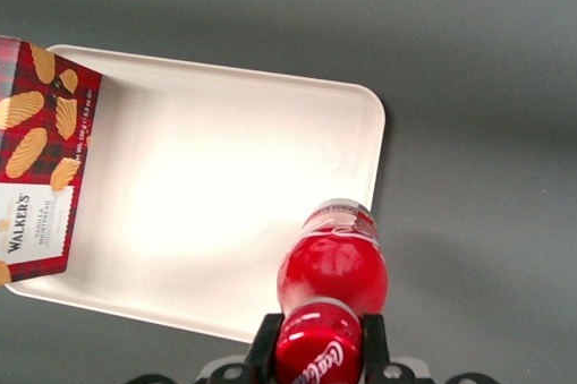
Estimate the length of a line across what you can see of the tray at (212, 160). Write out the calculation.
True size ~ 27.0 cm
Edge pixels: (175, 326), (221, 66)
Apparent size = sqrt((221 - 175)**2 + (326 - 66)**2) = 264 px
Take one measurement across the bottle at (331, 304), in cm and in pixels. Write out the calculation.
True size ~ 4.3 cm
Edge pixels: (279, 302), (382, 306)
Apparent size = sqrt((382 - 279)**2 + (306 - 302)**2) = 103 px
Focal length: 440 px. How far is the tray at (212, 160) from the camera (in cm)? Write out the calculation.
Distance = focal length * true size / apparent size = 440 * 27.0 / 264 = 45.0 cm
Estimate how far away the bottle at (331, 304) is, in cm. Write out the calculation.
Distance = focal length * true size / apparent size = 440 * 4.3 / 103 = 18.4 cm
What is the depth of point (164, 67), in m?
0.452
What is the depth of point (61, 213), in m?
0.435
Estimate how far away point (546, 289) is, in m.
0.414
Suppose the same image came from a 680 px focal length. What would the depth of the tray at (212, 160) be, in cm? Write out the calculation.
Distance = focal length * true size / apparent size = 680 * 27.0 / 264 = 69.5 cm
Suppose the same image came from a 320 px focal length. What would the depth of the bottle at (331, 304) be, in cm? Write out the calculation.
Distance = focal length * true size / apparent size = 320 * 4.3 / 103 = 13.4 cm
